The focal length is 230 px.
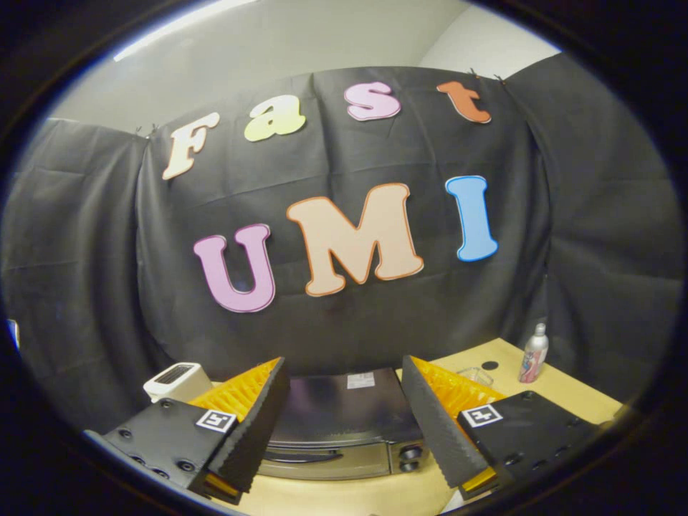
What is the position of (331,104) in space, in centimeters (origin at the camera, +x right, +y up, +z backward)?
(-4.7, 62.4, -66.3)

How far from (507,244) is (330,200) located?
61.4 cm

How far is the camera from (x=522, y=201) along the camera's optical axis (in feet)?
2.120

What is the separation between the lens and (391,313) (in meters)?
0.695

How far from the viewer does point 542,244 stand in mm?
683

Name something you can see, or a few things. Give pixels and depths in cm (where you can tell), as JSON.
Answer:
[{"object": "toaster oven", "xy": [342, 423]}, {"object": "light wooden table", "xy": [565, 390]}, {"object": "pinkish label", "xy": [535, 355], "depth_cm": 37.8}, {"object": "door handle", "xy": [303, 457]}]

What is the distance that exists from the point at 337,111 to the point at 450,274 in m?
0.732

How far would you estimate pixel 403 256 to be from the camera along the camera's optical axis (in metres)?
0.672

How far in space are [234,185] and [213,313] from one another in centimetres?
51.2

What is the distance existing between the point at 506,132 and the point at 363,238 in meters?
0.798

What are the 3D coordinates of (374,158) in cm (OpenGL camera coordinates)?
(9.2, 35.2, -66.2)

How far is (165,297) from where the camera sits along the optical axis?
71.7 centimetres

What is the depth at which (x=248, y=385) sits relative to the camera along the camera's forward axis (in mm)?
97

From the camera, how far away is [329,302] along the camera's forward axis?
27.46 inches

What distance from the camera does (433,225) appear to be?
66.8 cm

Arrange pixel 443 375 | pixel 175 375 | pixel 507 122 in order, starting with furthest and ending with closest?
pixel 507 122
pixel 175 375
pixel 443 375

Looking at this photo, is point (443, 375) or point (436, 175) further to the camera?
point (436, 175)
